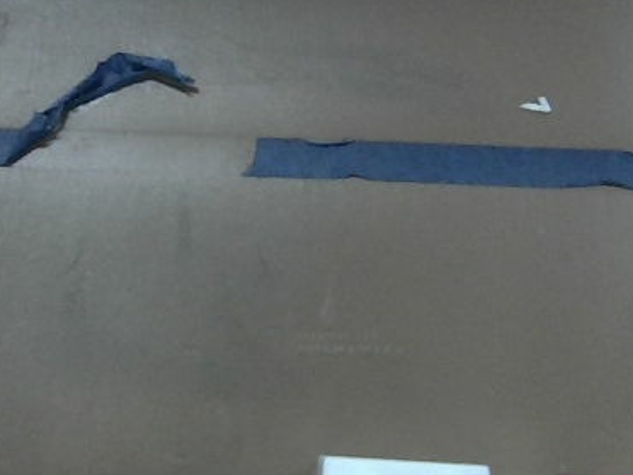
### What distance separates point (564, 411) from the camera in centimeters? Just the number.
17.7

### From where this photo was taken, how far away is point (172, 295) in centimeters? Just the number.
18.0

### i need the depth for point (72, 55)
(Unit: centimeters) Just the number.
19.5

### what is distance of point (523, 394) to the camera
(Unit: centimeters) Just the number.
17.7

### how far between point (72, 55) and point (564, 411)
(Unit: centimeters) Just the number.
14.4

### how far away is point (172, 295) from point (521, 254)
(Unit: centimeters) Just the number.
8.1

